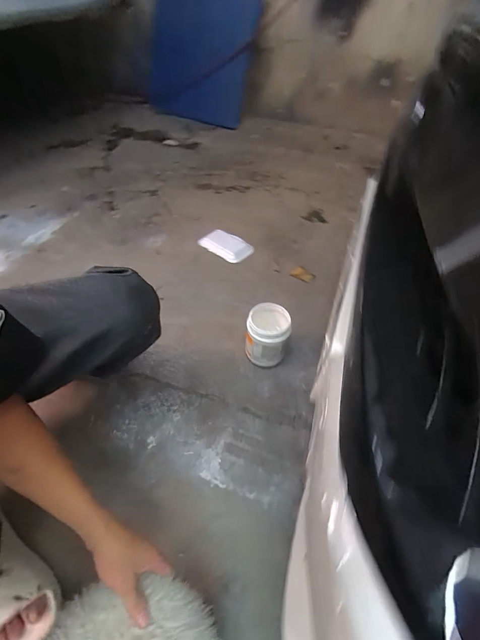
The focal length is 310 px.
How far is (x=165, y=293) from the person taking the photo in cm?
90.1

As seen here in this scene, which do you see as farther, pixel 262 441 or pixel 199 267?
pixel 199 267

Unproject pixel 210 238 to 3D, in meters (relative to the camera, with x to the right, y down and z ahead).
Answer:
(-0.101, -0.274, 1.038)

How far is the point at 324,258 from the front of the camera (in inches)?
38.46

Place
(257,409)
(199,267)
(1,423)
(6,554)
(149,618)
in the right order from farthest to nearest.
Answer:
(199,267), (257,409), (6,554), (149,618), (1,423)

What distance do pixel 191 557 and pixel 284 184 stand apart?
132.6cm

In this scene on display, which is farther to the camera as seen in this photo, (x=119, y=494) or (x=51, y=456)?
(x=119, y=494)

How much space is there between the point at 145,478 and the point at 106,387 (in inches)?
8.88

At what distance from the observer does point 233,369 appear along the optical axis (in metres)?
0.756

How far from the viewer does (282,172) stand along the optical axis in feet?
4.536

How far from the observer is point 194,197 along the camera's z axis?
114.2 cm

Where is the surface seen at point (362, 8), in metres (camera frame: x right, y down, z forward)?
(0.595, -1.516, 1.503)

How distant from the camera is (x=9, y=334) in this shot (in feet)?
1.013

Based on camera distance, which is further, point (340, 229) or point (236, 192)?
point (236, 192)

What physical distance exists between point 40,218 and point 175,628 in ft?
3.948

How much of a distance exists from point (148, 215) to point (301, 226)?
0.566 meters

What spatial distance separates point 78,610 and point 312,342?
642 mm

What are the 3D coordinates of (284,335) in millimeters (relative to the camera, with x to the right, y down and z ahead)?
(98, 35, 679)

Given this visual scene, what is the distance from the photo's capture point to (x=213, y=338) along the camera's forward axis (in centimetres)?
82.0

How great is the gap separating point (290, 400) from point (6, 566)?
56.1cm

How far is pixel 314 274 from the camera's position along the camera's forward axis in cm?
94.8

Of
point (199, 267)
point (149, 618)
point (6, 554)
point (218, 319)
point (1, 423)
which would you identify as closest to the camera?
point (1, 423)

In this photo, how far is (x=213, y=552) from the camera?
53.0 cm
